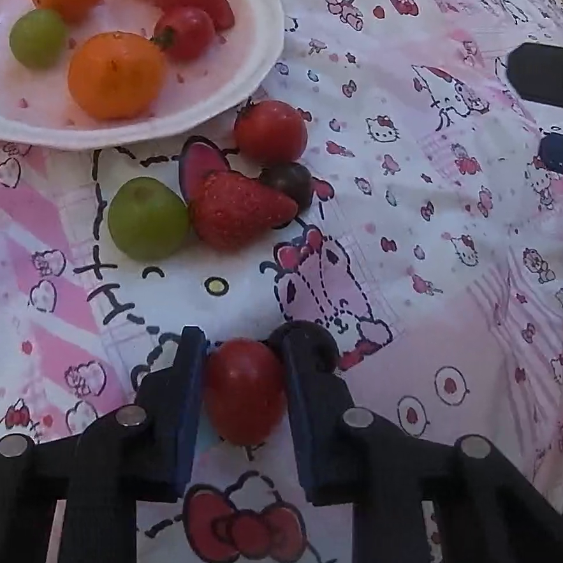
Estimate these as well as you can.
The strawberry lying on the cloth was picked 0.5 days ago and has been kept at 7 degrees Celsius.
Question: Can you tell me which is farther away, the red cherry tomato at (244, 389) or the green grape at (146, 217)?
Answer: green grape

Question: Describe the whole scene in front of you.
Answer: A white and pink cloth printed with cartoon cats and bows covers the surface, and my dark gripper fingers are on either side of a small red fruit. Beyond it sit a strawberry, a round green fruit, another small red fruit and a dark one. At the top left, a pale plate holds an orange fruit along with some red and green ones.

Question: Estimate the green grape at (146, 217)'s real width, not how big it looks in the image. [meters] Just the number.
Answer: 0.032

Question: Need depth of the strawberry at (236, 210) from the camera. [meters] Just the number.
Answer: 0.144

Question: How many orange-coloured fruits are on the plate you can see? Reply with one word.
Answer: One

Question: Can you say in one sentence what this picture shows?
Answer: My gripper is around a small red fruit that looks like a cherry tomato, on a cartoon-print cloth with more fruit and a plate nearby.

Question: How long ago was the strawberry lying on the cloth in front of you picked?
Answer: It was picked 0.5 days ago.

